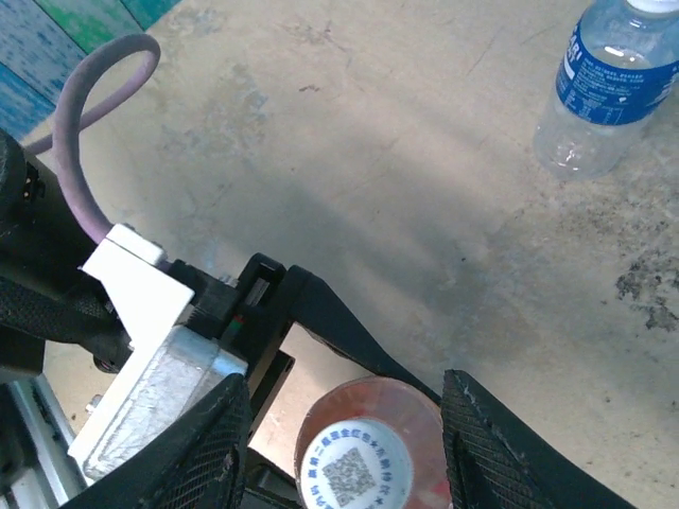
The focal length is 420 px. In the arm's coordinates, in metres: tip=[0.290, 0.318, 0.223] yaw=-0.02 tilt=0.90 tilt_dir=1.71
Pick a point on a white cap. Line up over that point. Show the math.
White cap: pixel (355, 471)
Going straight down, the gripper lands at: (381, 405)
Gap right in the image ≈ -0.004 m
Gap up in the image ≈ -0.018 m
Image right, in the arm's axes = (cos(yaw), sin(yaw)) = (cos(-0.02), sin(-0.02)) = (1.000, -0.020)
Image up, in the arm's axes = (-sin(yaw), cos(yaw)) = (0.020, 1.000)
Move = gap right × image right + gap up × image up = -0.004 × (1.000, -0.020) + (-0.018) × (0.020, 1.000) = (-0.004, -0.018) m
Target = tip + move = (0.290, 0.318) + (-0.004, -0.018) = (0.286, 0.300) m
Length of the move = √((-0.004)² + (-0.018)²) = 0.018 m
Lined up already (within 0.02 m)? 0.018 < 0.02, so yes
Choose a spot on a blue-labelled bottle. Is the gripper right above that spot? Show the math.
Blue-labelled bottle: pixel (615, 86)
Going straight down, the gripper lands at: (381, 405)
Gap right in the image ≈ 0.133 m
Gap up in the image ≈ 0.167 m
Image right, in the arm's axes = (cos(yaw), sin(yaw)) = (cos(-0.02), sin(-0.02)) = (1.000, -0.020)
Image up, in the arm's axes = (-sin(yaw), cos(yaw)) = (0.020, 1.000)
Move = gap right × image right + gap up × image up = 0.133 × (1.000, -0.020) + 0.167 × (0.020, 1.000) = (0.136, 0.164) m
Target = tip + move = (0.290, 0.318) + (0.136, 0.164) = (0.426, 0.482) m
Length of the move = √(0.136² + 0.164²) = 0.213 m
Lined up (within 0.02 m)? 0.213 ≥ 0.02, so no
